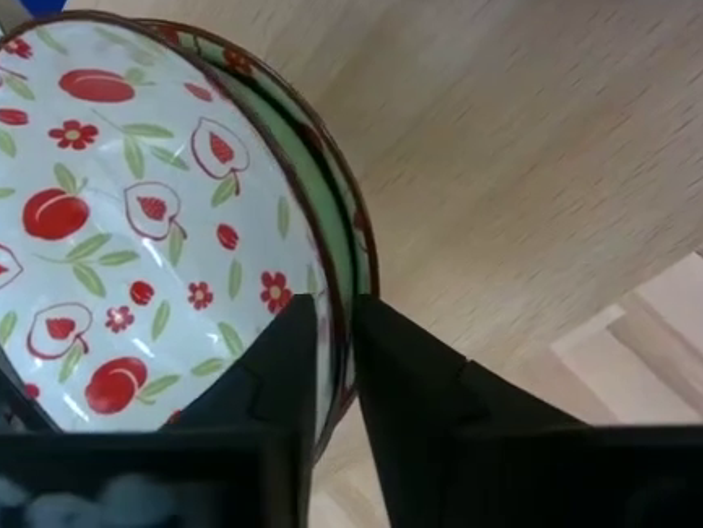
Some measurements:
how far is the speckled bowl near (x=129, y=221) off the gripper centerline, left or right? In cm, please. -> left: 6.1
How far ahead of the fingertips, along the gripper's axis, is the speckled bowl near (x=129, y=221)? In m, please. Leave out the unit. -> 0.053
